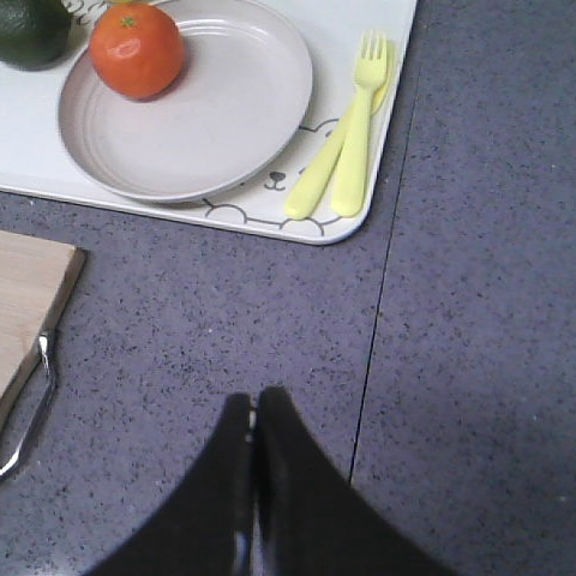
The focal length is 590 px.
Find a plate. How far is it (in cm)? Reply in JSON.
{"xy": [191, 143], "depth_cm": 45.9}
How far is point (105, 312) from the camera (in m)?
0.409
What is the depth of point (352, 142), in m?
0.423
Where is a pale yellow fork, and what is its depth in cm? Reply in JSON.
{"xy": [370, 75], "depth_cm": 44.8}
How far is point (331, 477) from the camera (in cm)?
8.1
